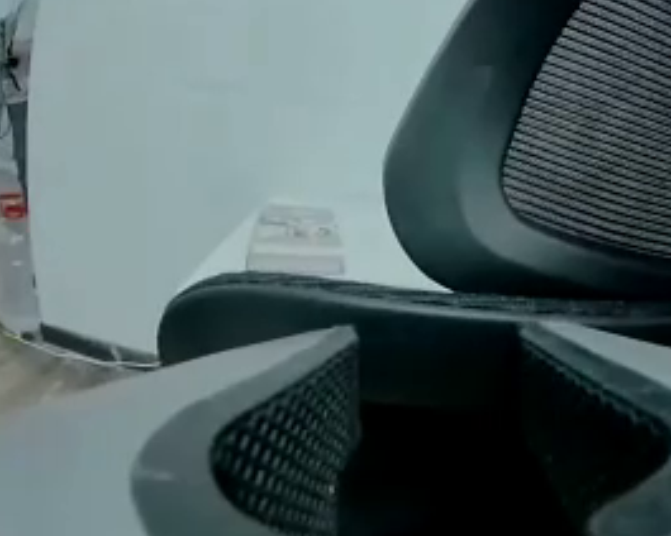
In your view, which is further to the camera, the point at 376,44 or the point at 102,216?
the point at 102,216

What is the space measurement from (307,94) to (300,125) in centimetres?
9.3

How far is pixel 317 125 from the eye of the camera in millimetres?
1085

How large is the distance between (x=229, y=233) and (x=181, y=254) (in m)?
0.191

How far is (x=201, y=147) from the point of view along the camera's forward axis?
45.15 inches

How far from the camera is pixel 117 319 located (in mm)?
1445

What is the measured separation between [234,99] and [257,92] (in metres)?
0.074

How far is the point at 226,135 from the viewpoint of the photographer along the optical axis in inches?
44.20

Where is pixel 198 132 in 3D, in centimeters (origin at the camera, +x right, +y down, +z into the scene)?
(-43.0, -38.8, 112.7)

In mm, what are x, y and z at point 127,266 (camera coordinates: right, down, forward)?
(-718, 24, 1346)

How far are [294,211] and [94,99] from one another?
81.4 cm

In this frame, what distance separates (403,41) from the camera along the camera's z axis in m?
0.956

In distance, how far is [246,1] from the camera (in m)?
0.947

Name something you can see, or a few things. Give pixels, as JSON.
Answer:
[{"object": "armrest", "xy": [457, 314]}]

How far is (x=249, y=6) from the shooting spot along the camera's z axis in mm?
953

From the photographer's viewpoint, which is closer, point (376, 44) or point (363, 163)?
point (376, 44)

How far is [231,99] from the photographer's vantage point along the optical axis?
1.076m
